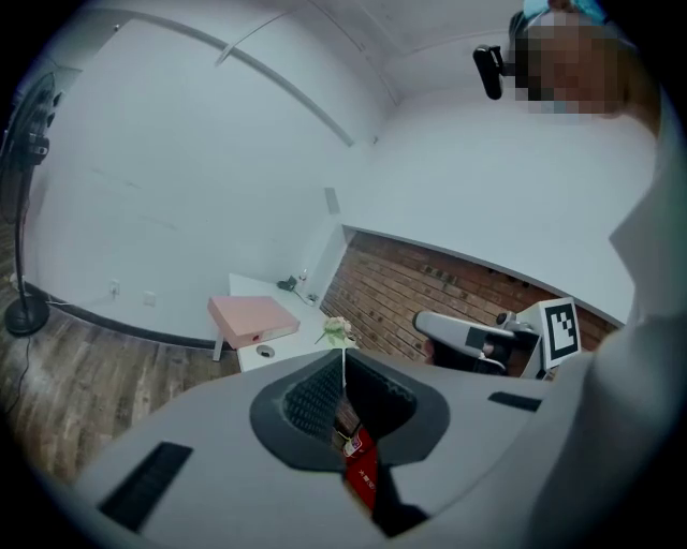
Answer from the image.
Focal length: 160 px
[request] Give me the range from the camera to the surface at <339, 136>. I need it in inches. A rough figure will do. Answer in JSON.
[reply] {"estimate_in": 46}
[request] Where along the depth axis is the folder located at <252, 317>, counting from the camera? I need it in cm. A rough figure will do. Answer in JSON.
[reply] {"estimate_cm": 55}
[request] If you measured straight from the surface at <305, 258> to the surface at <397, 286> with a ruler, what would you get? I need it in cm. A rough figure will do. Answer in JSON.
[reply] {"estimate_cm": 80}
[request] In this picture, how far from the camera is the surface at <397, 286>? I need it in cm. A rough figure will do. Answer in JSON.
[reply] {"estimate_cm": 102}
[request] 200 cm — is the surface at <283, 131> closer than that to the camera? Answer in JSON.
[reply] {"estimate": true}
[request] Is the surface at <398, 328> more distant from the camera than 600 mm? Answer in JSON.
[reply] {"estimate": true}
